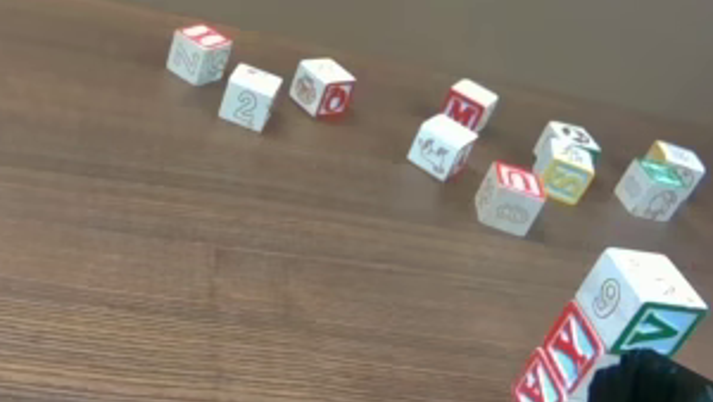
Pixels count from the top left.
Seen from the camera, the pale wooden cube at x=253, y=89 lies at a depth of 48.7 centimetres.
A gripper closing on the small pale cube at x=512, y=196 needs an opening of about 3.6 centimetres.
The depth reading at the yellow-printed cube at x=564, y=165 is 52.0 centimetres.
